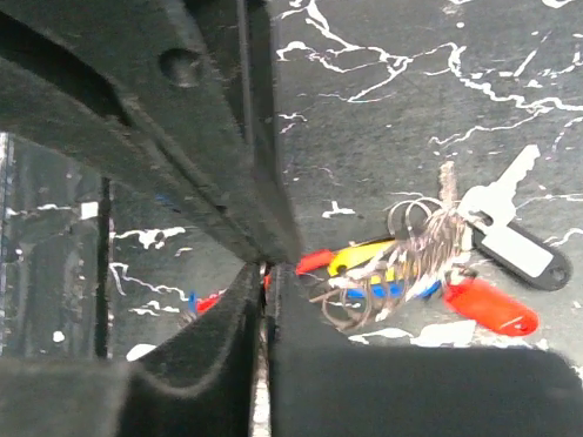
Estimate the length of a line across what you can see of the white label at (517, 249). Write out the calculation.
Actual size ~ 3.2 cm
Edge pixels: (489, 231), (545, 267)
Size in pixels = sqrt((545 - 489)**2 + (267 - 231)**2) = 67 px
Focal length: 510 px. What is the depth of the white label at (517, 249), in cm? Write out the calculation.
Distance = focal length * actual size / size in pixels = 510 * 3.2 / 67 = 24.4 cm
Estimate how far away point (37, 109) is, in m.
0.095
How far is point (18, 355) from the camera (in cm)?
29.1
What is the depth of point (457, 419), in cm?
3.1
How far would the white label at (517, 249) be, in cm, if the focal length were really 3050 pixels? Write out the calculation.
Distance = focal length * actual size / size in pixels = 3050 * 3.2 / 67 = 145.7 cm
